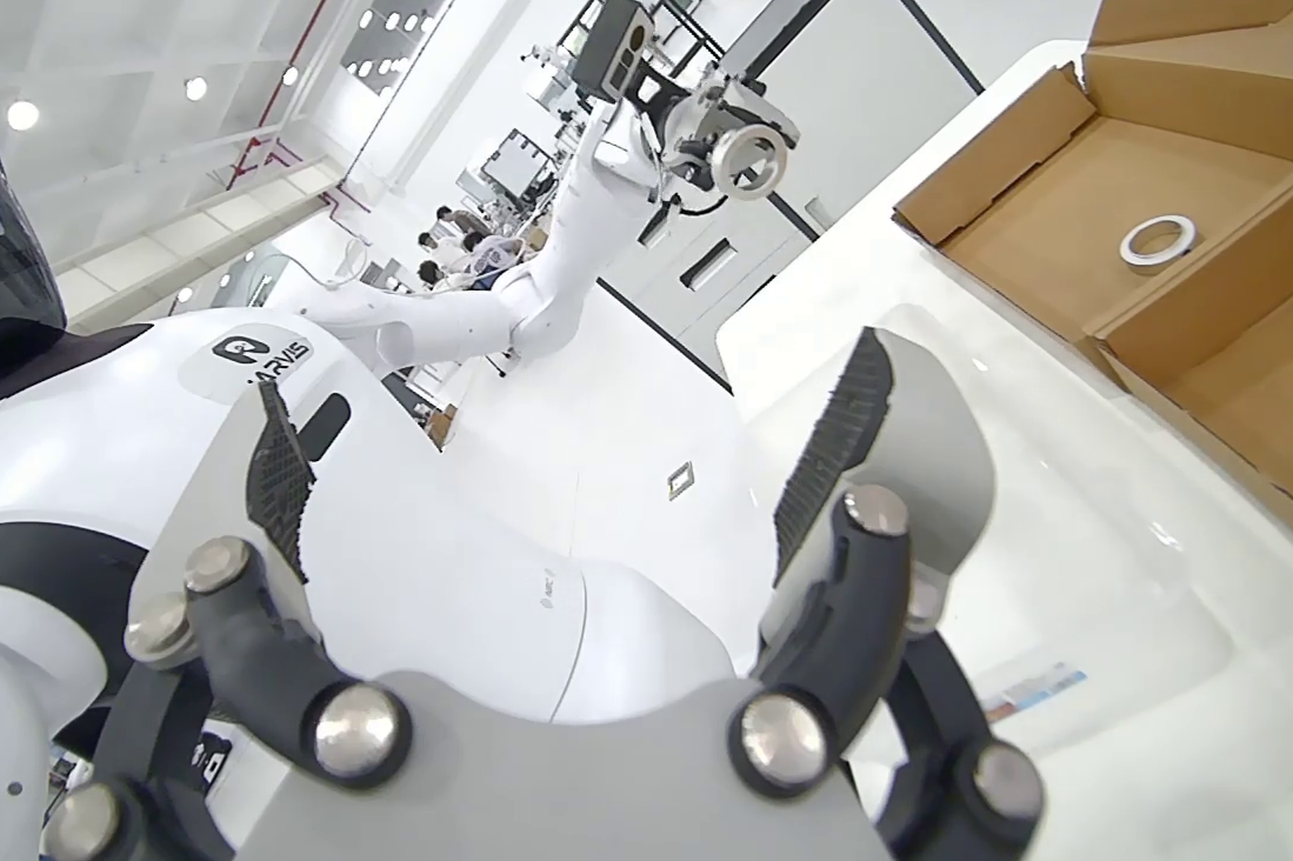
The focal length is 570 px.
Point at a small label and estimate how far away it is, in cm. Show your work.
Pixel: (258, 351)
Opposite edges: (192, 391), (294, 334)
Apparent size = sqrt((294 - 192)**2 + (391 - 334)**2) = 117 px
Actual size ~ 8.3 cm
Depth = focal length * actual size / apparent size = 570 * 8.3 / 117 = 40.4 cm
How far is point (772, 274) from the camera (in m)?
1.121
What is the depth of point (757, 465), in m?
0.658
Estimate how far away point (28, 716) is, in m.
0.260
